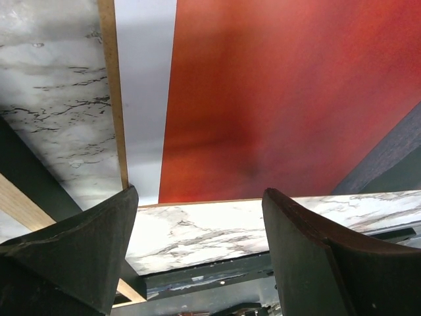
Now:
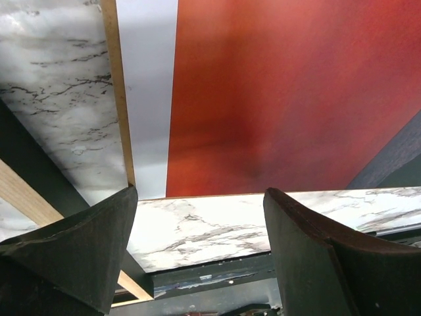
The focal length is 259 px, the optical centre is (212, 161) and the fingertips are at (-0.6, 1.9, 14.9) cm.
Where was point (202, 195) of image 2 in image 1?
[195, 202]
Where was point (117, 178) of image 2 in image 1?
[113, 188]
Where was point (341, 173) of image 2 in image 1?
[326, 180]
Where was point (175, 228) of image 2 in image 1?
[168, 233]
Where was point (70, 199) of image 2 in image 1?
[67, 209]
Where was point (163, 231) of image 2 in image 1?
[156, 236]
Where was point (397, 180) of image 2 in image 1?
[378, 186]
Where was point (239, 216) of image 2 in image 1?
[229, 221]
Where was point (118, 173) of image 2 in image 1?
[113, 183]
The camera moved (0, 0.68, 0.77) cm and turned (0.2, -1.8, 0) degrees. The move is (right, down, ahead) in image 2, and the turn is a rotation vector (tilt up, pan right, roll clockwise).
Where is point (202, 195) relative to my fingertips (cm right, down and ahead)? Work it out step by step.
In image 1: (195, 202)
Lens distortion: small
With the camera's turn undone = (195, 202) rotated by (-0.2, 1.8, 0) degrees = (203, 203)
Shift in y = 203 - 195 = 8 px, too small to triangulate
Depth ≈ 17.2 cm
Right of the camera = (x - centre x) × depth / focal length = (202 - 212) × 17.2 / 259 = -0.7 cm
Down from the camera = (y - centre y) × depth / focal length = (195 - 161) × 17.2 / 259 = 2.3 cm
From the fingertips = (right, down, depth) - fingertips = (-0.7, 2.3, 17.2) - (-0.6, 1.9, 14.9) = (-0.1, 0.4, 2.3) cm
If I closed now, would that point be between the fingertips? no
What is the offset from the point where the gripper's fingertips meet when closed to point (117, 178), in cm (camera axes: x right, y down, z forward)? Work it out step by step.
In image 1: (113, 188)
Lens distortion: small
With the camera's turn undone = (113, 188) rotated by (-0.2, 1.8, 0) degrees = (122, 189)
Shift in y = 189 - 178 = 11 px
Pixels from centre = 189 - 161 = 28 px
Depth = (focal length × move down - pixels from centre × move ahead) / shift = (259 × 0.68 - 28 × 0.77) / 11 = (176.12 - 21.56) / 11 = 154.56 / 11 = 14.1 cm
Right of the camera = (x - centre x) × depth / focal length = (117 - 212) × 14.1 / 259 = -5.2 cm
Down from the camera = (y - centre y) × depth / focal length = (178 - 161) × 14.1 / 259 = 0.9 cm
From the fingertips = (right, down, depth) - fingertips = (-5.2, 0.9, 14.1) - (-0.6, 1.9, 14.9) = (-4.6, -1.0, -0.8) cm
If I closed now, would that point be between the fingertips? maybe
